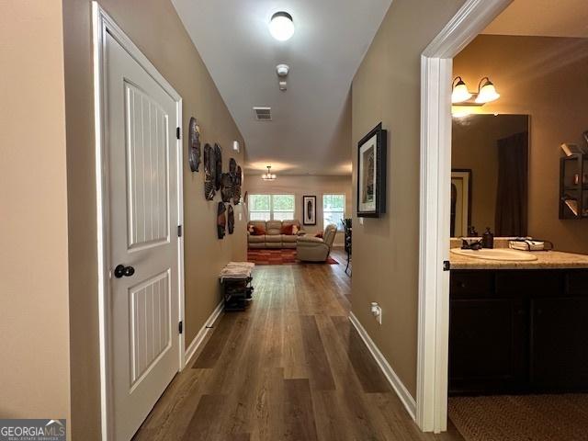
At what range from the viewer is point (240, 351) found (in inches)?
85.8

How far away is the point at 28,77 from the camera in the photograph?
3.06 feet

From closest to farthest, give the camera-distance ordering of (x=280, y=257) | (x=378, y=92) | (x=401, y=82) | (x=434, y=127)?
1. (x=434, y=127)
2. (x=401, y=82)
3. (x=378, y=92)
4. (x=280, y=257)

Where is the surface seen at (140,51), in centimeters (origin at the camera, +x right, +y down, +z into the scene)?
(-82, -90, 137)

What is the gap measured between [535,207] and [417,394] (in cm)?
183

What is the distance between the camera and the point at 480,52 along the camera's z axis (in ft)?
6.64

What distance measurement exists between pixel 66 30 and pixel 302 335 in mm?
2546

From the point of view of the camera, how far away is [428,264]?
1.35 metres

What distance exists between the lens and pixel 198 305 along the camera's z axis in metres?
2.34

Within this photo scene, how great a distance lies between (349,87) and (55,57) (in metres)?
2.66

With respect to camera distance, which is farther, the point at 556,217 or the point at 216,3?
the point at 556,217

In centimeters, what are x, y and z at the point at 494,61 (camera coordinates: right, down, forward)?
(161, -128, 205)

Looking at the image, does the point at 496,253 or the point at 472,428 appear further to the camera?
the point at 496,253

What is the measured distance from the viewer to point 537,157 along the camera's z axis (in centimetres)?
210

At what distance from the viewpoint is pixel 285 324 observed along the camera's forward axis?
273cm

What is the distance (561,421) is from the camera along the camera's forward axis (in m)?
1.43

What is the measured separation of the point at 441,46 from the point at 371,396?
79.4 inches

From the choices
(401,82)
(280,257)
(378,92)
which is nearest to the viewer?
(401,82)

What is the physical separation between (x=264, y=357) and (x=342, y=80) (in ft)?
9.29

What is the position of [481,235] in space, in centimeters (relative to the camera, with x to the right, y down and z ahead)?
(155, 13, 211)

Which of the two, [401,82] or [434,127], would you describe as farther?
[401,82]

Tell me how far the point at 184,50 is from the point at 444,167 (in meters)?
2.07

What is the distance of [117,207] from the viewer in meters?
1.21
